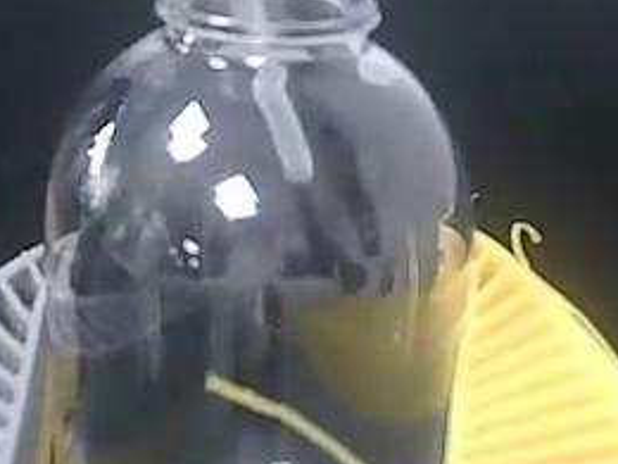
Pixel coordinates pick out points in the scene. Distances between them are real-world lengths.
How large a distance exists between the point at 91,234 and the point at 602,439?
49 mm

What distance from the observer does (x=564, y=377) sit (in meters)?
0.106

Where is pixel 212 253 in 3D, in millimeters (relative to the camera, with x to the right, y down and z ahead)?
(-9, 2, 98)

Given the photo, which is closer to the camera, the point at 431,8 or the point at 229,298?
the point at 229,298

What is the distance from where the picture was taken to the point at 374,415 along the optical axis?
4.19 inches

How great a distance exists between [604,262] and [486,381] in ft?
0.713

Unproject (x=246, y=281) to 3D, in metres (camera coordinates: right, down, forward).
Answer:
(-0.006, 0.004, 0.099)

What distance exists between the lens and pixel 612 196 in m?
0.337

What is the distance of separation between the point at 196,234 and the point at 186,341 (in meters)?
0.011

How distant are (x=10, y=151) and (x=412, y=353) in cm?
23.2

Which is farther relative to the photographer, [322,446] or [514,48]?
[514,48]

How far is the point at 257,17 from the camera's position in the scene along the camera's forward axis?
0.095 metres

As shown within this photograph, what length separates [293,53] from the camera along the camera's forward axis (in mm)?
96

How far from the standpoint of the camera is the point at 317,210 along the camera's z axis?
9.8 centimetres

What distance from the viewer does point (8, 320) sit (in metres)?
0.112

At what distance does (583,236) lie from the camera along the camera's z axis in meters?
0.321

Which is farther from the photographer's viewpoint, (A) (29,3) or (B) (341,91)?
(A) (29,3)

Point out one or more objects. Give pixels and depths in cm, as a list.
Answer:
- bottle [246, 301]: 9.9 cm
